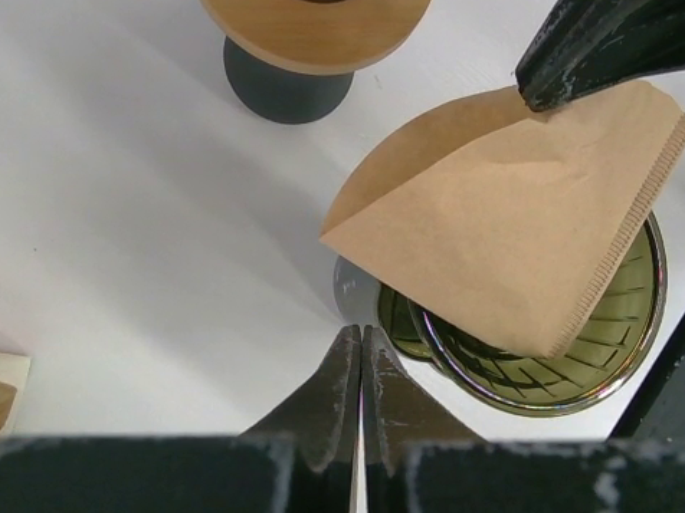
| distance camera to the spot at (363, 144) | 16 in |
| the spot at (84, 61) ↔ the spot at (383, 411) distance | 15 in |
| camera depth of the spot at (55, 39) | 15 in |
| the spot at (84, 61) depth | 15 in |
